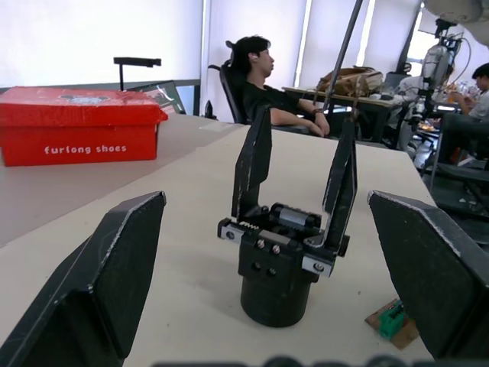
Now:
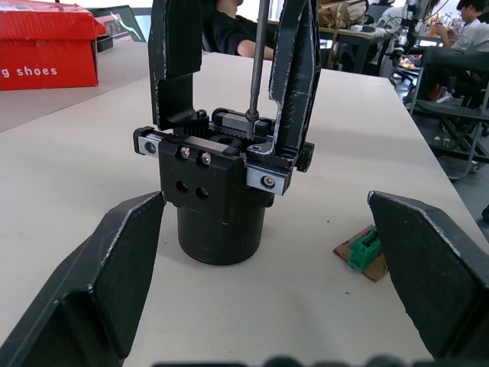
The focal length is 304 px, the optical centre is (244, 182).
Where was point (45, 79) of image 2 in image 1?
[116, 154]
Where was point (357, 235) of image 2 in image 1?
[385, 308]
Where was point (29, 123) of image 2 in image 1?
[107, 194]
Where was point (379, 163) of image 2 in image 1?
hidden
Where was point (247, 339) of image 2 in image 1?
out of view
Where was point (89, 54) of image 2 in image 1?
[152, 135]
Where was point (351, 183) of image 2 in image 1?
[377, 259]
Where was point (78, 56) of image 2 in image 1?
[144, 137]
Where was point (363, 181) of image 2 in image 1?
hidden
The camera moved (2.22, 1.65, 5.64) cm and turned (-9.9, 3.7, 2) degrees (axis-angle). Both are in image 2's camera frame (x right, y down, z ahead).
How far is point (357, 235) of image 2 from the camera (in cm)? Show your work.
Same point in image 1: (385, 308)
Lens distortion: small
Without the rotation = (385, 308) rotated by (9.9, -3.7, -2) degrees = (358, 243)
Parallax in y = 243 - 235 = 8 px, too small to triangulate
Depth by eye ≈ 18.1 cm
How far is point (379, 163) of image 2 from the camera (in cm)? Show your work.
Same point in image 1: hidden, so can't triangulate
Depth by eye ≈ 27.5 cm
